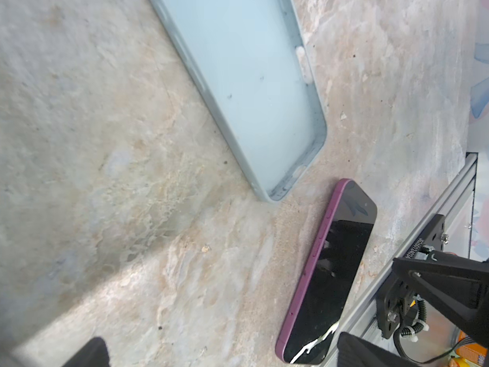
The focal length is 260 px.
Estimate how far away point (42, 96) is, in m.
0.096
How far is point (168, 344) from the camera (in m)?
0.144
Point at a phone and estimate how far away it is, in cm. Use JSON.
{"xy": [312, 318], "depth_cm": 21.6}
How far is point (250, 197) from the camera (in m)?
0.166
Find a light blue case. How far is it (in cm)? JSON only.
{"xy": [225, 10], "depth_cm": 13.6}
